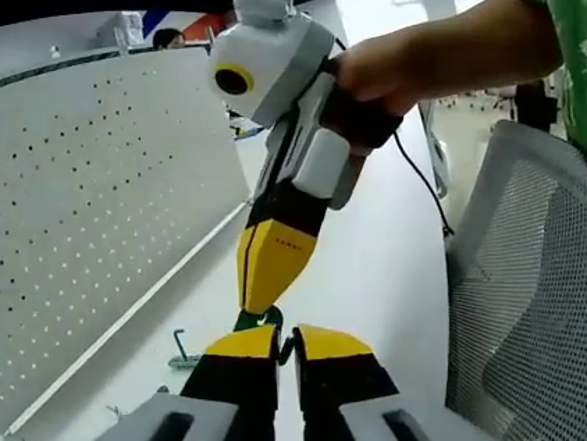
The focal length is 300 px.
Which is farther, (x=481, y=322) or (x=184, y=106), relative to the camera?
(x=184, y=106)

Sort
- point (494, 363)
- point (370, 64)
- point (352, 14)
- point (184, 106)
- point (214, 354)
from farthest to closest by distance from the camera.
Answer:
point (352, 14), point (184, 106), point (494, 363), point (370, 64), point (214, 354)

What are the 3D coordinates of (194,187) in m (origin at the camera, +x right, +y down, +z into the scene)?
(-0.186, -0.060, 0.526)

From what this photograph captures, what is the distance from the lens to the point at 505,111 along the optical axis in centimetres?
311.3

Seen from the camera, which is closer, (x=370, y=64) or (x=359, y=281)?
(x=370, y=64)

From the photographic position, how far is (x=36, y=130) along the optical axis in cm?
24.9

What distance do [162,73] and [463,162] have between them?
98.47 inches

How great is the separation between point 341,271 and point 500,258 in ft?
0.66

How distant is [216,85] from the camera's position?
168mm

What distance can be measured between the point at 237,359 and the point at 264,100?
0.15m

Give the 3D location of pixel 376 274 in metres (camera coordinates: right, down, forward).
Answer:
(0.103, 0.069, 0.355)

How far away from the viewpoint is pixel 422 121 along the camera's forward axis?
0.94 metres

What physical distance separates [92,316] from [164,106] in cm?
36.5

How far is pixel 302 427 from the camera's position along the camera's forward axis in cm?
20.3

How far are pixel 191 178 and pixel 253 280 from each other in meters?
0.43

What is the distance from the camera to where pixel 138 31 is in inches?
87.67

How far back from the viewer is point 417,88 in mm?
181

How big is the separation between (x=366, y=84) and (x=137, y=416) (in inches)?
7.86

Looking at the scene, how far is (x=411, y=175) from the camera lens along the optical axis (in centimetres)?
57.2

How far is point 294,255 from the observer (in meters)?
0.14

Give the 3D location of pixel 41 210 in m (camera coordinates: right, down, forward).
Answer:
(-0.311, -0.001, 0.265)

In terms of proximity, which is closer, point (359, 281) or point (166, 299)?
point (359, 281)

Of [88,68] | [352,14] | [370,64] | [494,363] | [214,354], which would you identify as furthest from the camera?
[352,14]
